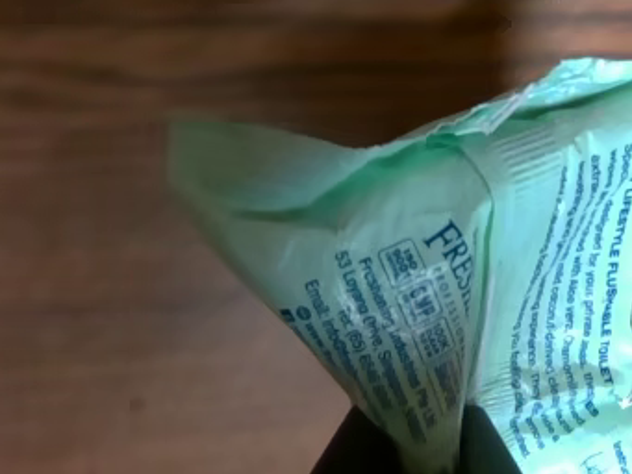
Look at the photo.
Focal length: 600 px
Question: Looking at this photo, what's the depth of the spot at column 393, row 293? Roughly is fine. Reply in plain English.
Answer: 7 cm.

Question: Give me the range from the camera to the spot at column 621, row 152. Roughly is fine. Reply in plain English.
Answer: Close to 8 cm.

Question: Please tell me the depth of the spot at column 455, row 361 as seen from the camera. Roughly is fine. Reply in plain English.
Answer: I'd say 7 cm.

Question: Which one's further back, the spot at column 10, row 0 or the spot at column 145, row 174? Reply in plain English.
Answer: The spot at column 145, row 174 is further away.

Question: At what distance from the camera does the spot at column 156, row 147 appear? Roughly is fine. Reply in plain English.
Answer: That's 15 cm.

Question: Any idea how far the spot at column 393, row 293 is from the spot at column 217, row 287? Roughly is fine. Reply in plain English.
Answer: About 11 cm.

